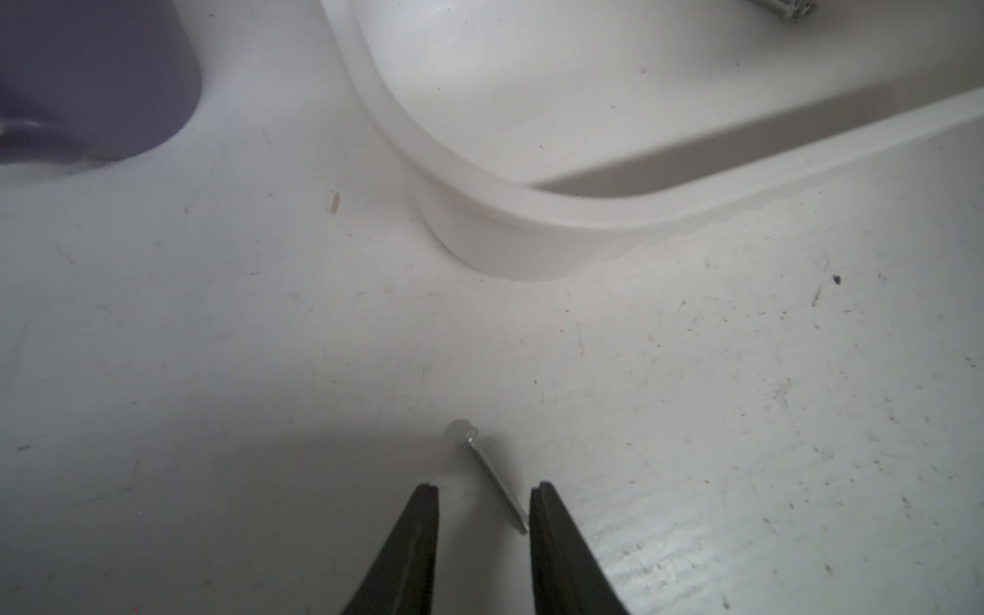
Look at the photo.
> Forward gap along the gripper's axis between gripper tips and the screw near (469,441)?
18 mm
